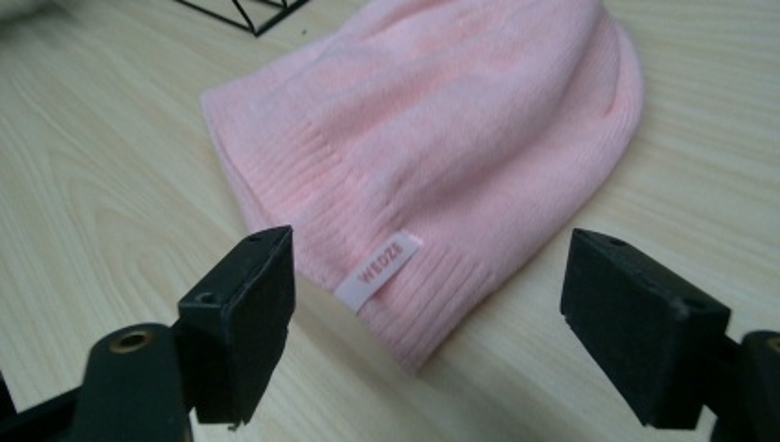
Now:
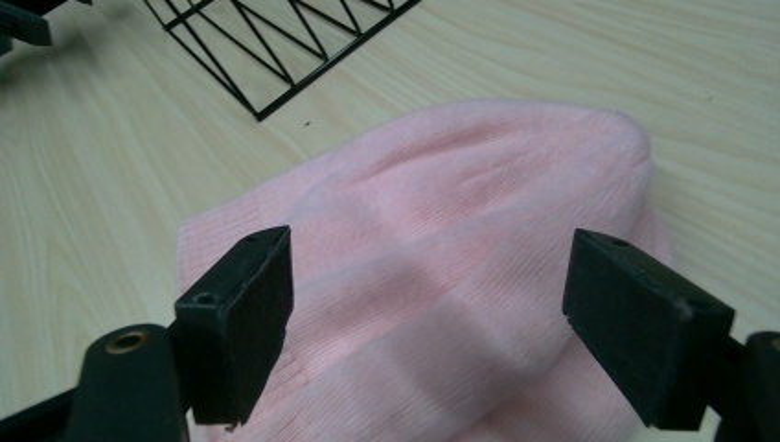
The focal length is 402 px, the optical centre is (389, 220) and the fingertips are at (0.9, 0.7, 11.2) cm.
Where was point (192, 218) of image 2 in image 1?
[212, 89]
